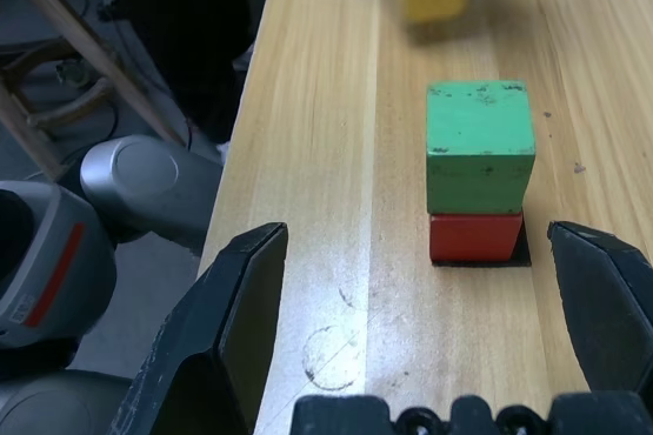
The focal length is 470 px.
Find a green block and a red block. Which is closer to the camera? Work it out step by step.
Green block: at (479, 129), depth ≈ 17.3 cm
Red block: at (459, 238), depth ≈ 21.4 cm
Comparison: 17.3 < 21.4
Closer to the camera: green block
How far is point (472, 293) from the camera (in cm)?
22.3
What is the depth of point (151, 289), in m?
1.05
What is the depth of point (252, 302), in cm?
9.5
